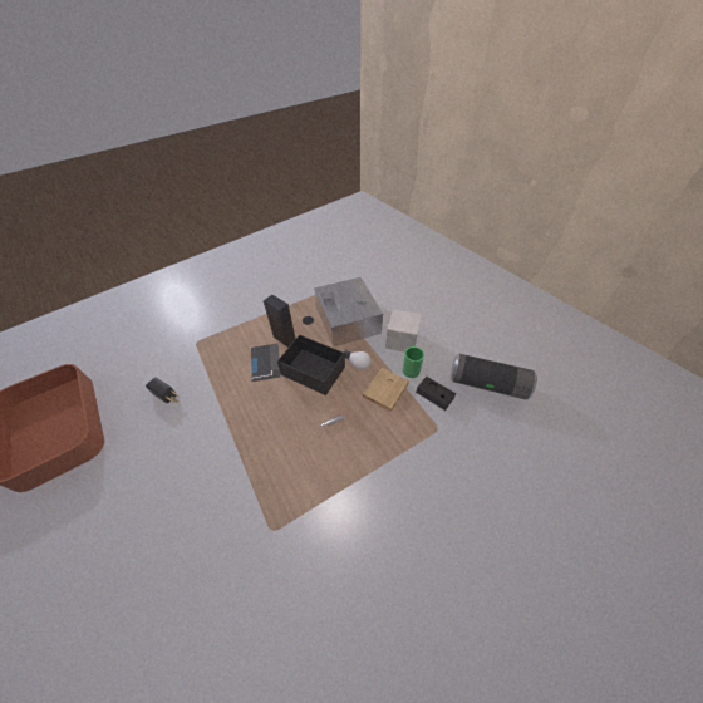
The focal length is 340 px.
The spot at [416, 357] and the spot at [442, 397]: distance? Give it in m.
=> 0.088
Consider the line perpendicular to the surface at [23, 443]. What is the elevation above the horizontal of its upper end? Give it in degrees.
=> 90
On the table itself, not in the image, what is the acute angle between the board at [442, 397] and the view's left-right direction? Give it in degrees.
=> 39
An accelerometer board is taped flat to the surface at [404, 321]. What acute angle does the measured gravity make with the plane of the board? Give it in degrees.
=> 90
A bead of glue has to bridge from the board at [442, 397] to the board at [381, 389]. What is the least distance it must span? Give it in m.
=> 0.019
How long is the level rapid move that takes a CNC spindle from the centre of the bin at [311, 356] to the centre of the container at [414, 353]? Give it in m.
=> 0.185
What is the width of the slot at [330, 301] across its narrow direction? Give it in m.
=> 0.027
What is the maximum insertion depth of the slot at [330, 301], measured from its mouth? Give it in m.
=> 0.018
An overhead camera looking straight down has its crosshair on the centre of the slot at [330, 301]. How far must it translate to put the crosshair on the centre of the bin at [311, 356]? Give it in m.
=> 0.134
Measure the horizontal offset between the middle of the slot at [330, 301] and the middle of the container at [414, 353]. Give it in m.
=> 0.203
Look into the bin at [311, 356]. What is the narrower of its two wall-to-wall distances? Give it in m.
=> 0.070
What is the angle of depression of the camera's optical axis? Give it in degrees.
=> 50
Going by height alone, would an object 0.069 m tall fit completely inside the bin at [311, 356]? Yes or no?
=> No
